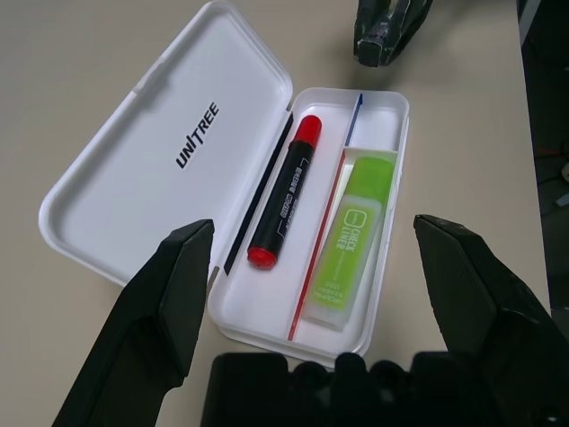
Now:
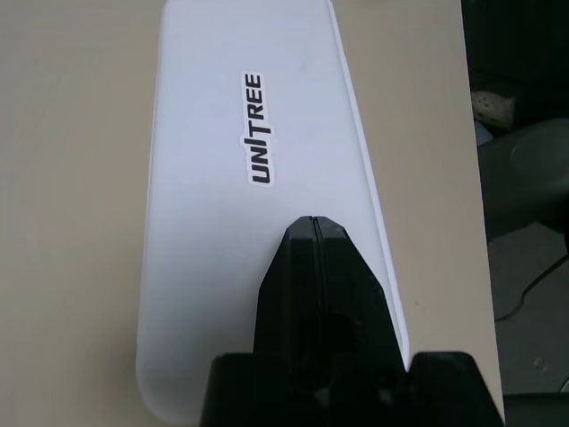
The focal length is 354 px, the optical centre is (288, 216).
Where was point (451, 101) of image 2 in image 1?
[499, 174]
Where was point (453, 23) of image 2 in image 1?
[502, 116]
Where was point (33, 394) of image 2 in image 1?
[199, 356]
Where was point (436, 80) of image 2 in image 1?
[486, 159]
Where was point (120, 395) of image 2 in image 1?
hidden
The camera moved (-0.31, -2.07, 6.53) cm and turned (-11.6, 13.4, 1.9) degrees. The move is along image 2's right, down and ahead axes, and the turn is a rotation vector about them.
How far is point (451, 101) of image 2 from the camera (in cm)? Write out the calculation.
Same point in image 1: (499, 174)
Lens distortion: small
Without the rotation = (499, 174) rotated by (11.6, -13.4, -1.9) degrees = (403, 101)
Shift in x = 403 - 451 = -48 px
Pixels from centre = 403 - 288 = 115 px
Depth = (focal length · move right - pixels from centre · move ahead) / shift = (354 · (-0.31) - 115 · 6.53) / (-48) = (-109.74 - 750.95) / (-48) = -860.69 / (-48) = 17.9 cm
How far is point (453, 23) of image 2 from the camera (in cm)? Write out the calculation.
Same point in image 1: (502, 116)
Lens distortion: small
Without the rotation = (502, 116) rotated by (11.6, -13.4, -1.9) degrees = (409, 43)
Shift in x = 409 - 453 = -44 px
Pixels from centre = 409 - 288 = 121 px
Depth = (focal length · move right - pixels from centre · move ahead) / shift = (354 · (-0.31) - 121 · 6.53) / (-44) = (-109.74 - 790.13) / (-44) = -899.87 / (-44) = 20.5 cm
